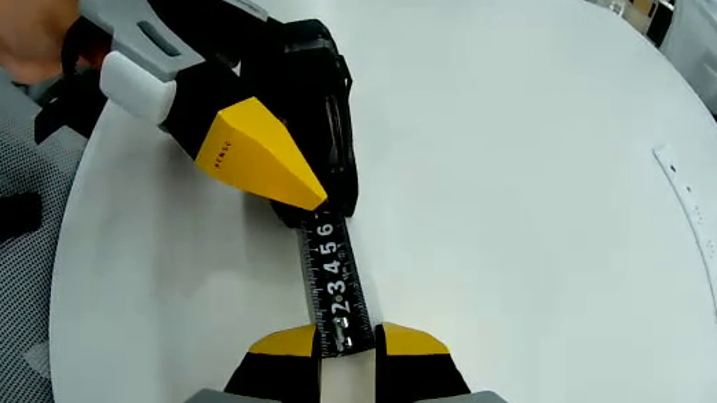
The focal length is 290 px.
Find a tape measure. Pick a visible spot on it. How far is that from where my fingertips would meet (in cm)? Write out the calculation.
Where the fingertips would meet: pixel (358, 313), depth ≈ 12.5 cm
Tape measure: pixel (340, 315), depth ≈ 10.8 cm
Forward = object depth - fingertip depth = 10.8 - 12.5 = -1.7 cm
Right of the fingertips ≈ -0.8 cm
Down from the fingertips ≈ -0.7 cm
Total distance = √(forward² + right² + down²) = √((-1.7)² + (-0.8)² + (-0.7)²) = 2.0 cm
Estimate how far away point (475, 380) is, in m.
0.11
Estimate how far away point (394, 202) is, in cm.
16.6
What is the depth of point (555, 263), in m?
0.14
